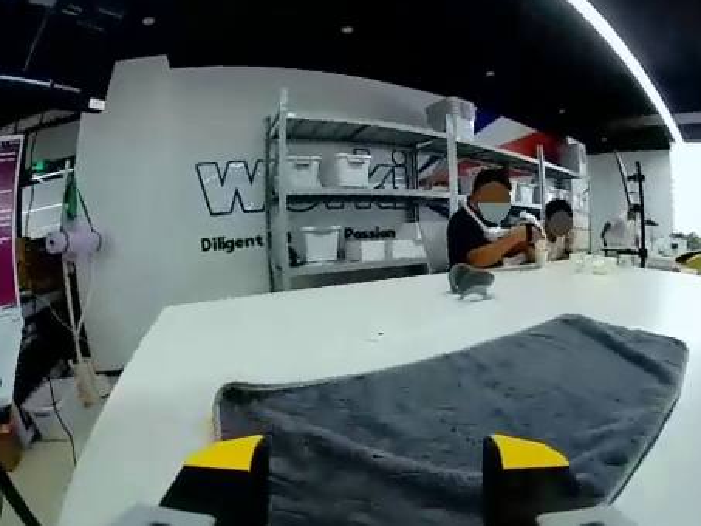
Question: Tell me how far into the scene pixel 240,135 sits, measured from the camera. I need it in m. No need to be exact. Return JSON.
Answer: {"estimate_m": 2.5}

Question: What depth would a depth sensor at the camera report for pixel 607,174 in m? No need to be exact. Return JSON.
Answer: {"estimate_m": 4.1}

Question: Can you tell how far pixel 492,215 is from the camera in m? No need to be exact. Return JSON.
Answer: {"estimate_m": 1.7}

Question: distance camera pixel 550,169
I need it in m. No need to be exact. Return JSON.
Answer: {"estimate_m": 3.6}

Question: For my depth test, please say which of pixel 403,523 and pixel 237,228 is the farther object. Return JSON.
Answer: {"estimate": "pixel 237,228"}

